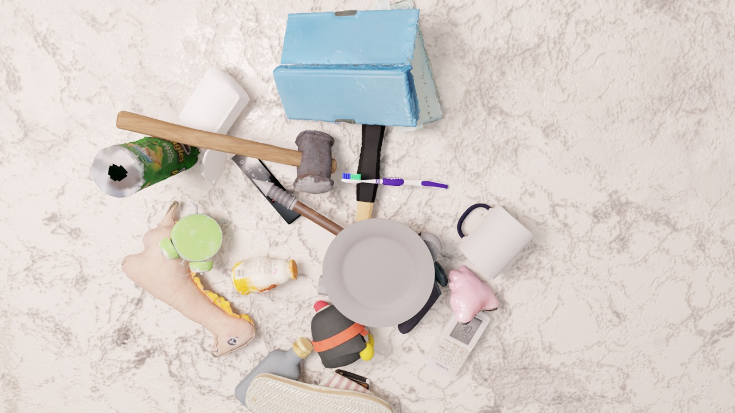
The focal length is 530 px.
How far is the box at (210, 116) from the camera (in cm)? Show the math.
Edges: (236, 80), (202, 175)
Physical size across the line of sight ≈ 16.2 cm
Apparent size = sqrt((236 - 202)^2 + (175 - 80)^2) = 101 px
Depth = focal length * physical size / apparent size = 530 * 16.2 / 101 = 85.0 cm
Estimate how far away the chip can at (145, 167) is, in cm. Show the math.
Edges: (102, 191), (196, 147)
Physical size across the line of sight ≈ 15.7 cm
Apparent size = sqrt((196 - 102)^2 + (191 - 147)^2) = 104 px
Depth = focal length * physical size / apparent size = 530 * 15.7 / 104 = 80.0 cm
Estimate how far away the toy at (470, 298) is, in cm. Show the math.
Edges: (450, 270), (473, 318)
Physical size across the line of sight ≈ 8.9 cm
Apparent size = sqrt((473 - 450)^2 + (318 - 270)^2) = 53 px
Depth = focal length * physical size / apparent size = 530 * 8.9 / 53 = 89.0 cm
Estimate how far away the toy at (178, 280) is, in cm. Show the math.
Edges: (147, 231), (223, 355)
Physical size across the line of sight ≈ 25.4 cm
Apparent size = sqrt((223 - 147)^2 + (355 - 231)^2) = 145 px
Depth = focal length * physical size / apparent size = 530 * 25.4 / 145 = 92.8 cm
